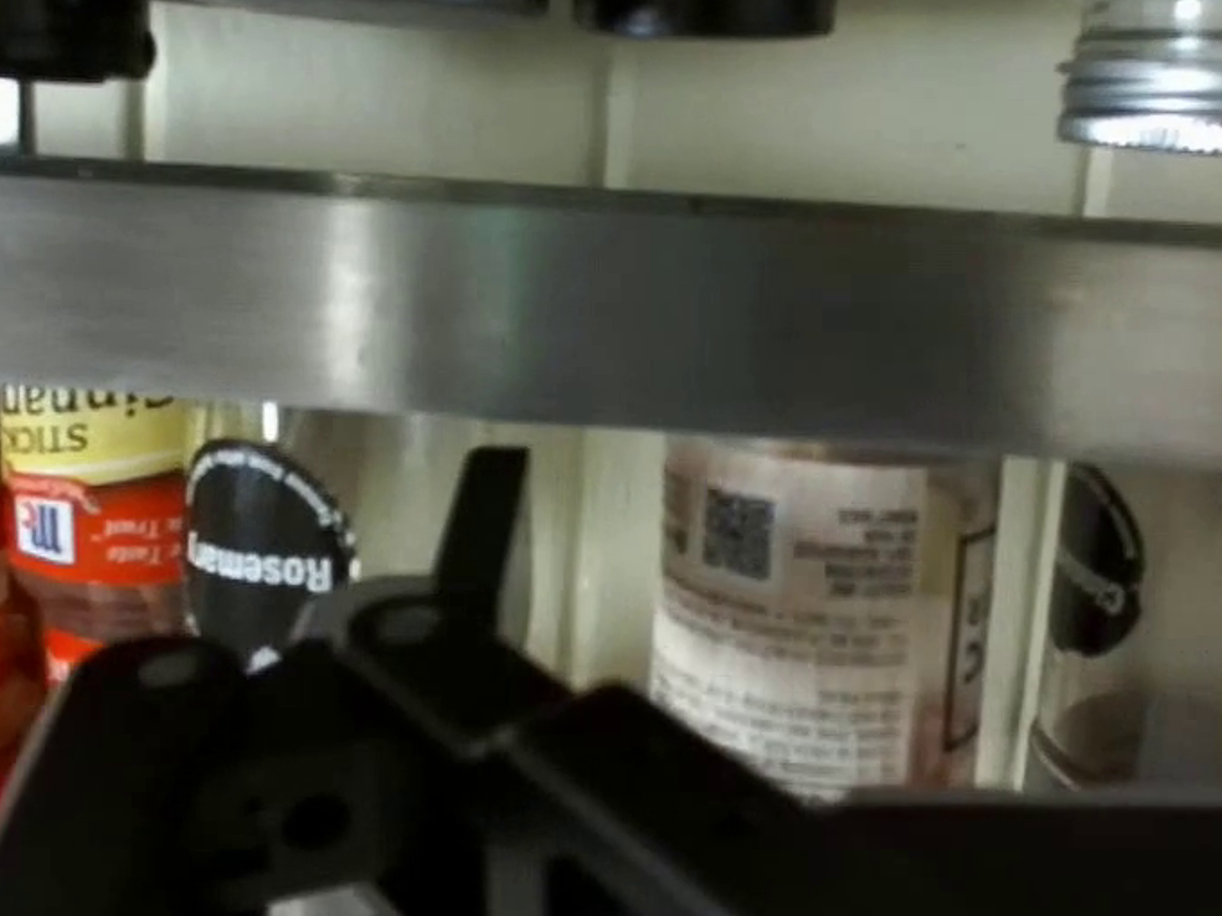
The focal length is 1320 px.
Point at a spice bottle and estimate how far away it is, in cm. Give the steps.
Position in the image: (810, 634)
Opposite edges: (653, 607), (985, 633)
Size in the image = sqrt((985 - 653)**2 + (633 - 607)**2) = 333 px
Real size ~ 4.2 cm
Depth = focal length * real size / size in the image = 1320 * 4.2 / 333 = 16.6 cm
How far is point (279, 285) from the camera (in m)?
0.150
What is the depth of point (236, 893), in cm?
10.8
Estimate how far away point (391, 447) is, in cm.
17.6
